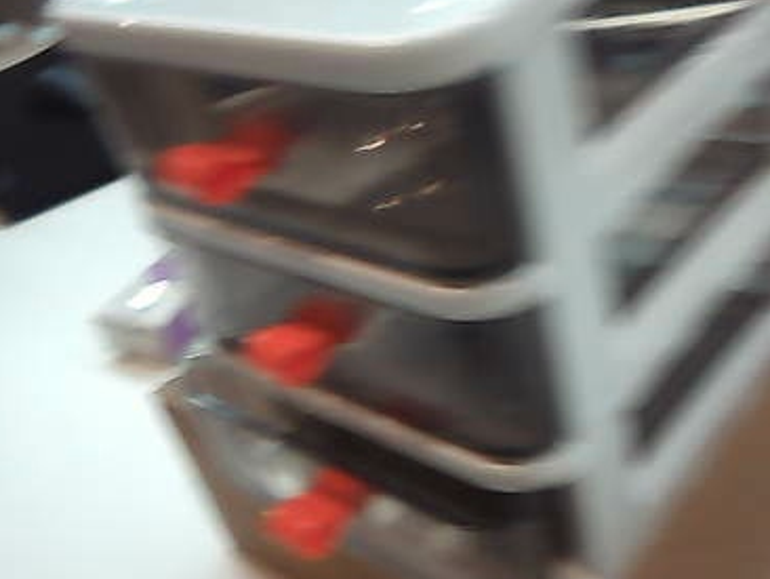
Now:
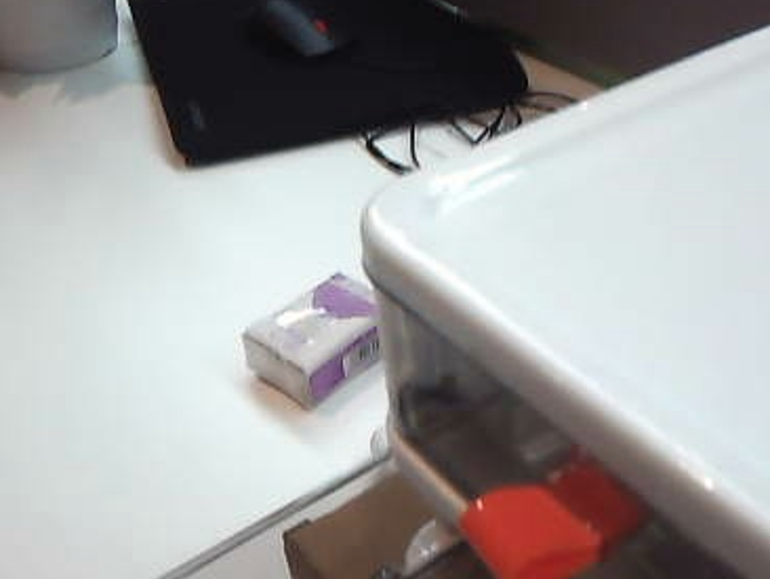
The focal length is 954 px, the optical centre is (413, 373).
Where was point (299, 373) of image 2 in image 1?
[155, 334]
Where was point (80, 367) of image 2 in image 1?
out of view
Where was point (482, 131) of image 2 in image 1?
hidden
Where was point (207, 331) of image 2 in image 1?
[61, 338]
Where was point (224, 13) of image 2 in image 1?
[5, 97]
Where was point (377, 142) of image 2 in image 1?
hidden
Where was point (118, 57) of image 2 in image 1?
out of view
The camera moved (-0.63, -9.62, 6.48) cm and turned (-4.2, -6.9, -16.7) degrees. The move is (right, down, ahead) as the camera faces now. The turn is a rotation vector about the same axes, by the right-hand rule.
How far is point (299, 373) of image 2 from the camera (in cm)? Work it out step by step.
Same point in image 1: (155, 334)
Lens distortion: small
Corrected for the turn = (155, 334) rotated by (4.2, 6.9, 16.7) degrees = (303, 211)
Shift in y = 211 − 373 = -162 px
Pixels from centre = 211 − 373 = -162 px
Depth = (focal length × move down − pixels from centre × move ahead) ÷ shift = (954 × (-9.62) − (-162) × 6.48) ÷ (-162) = (-9177.48 − (-1049.76)) ÷ (-162) = -8127.72 ÷ (-162) = 50.2 cm
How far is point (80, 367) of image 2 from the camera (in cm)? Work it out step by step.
Same point in image 1: out of view, so can't triangulate
Depth by eye ≈ 54.8 cm
